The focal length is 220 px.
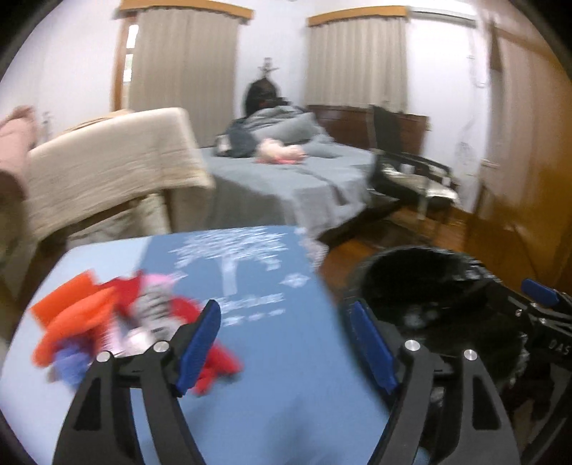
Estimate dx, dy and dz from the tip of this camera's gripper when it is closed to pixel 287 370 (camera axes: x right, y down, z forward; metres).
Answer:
(0.001, 0.097, 0.070)

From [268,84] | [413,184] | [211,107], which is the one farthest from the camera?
[268,84]

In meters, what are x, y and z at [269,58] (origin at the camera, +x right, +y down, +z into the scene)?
(-0.240, -2.654, 2.308)

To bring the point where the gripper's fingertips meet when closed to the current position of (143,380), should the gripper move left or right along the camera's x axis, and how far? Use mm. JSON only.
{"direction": "left", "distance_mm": 46}

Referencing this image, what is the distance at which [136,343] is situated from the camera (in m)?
0.16

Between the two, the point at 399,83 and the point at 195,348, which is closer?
the point at 195,348

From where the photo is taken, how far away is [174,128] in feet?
1.82

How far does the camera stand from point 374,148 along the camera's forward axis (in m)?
1.15

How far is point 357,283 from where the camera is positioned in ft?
0.97

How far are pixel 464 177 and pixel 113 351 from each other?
2724 mm

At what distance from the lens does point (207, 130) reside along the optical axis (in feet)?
7.84

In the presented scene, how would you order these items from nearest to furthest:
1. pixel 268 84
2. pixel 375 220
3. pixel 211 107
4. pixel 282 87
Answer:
pixel 375 220 < pixel 211 107 < pixel 268 84 < pixel 282 87

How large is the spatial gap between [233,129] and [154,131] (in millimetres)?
1222

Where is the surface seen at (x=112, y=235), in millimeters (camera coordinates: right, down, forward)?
(-1372, -67, 1334)

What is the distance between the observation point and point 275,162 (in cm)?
121.9

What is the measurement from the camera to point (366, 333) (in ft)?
0.29

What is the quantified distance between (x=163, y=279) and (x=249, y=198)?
2.502ft

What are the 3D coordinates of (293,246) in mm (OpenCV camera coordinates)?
(13, 6, 406)

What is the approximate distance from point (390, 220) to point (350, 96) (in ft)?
5.70

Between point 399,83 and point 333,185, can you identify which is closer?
point 333,185

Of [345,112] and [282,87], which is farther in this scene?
[282,87]

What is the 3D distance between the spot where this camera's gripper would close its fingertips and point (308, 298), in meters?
0.17

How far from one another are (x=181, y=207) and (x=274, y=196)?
0.35m

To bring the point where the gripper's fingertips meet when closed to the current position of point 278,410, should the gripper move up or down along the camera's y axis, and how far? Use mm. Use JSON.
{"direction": "down", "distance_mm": 121}

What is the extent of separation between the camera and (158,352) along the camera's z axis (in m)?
0.07

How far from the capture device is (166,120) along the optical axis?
529 millimetres

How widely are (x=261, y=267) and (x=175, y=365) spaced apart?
28.5cm
